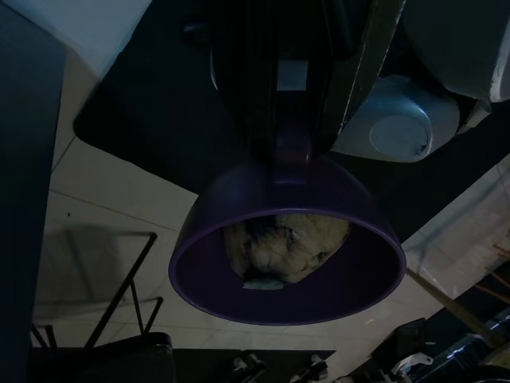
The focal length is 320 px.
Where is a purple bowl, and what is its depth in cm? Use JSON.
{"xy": [365, 270], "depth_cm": 14.1}
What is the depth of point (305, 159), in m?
0.081
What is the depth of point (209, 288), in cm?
15.0
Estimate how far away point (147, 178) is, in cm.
89.8
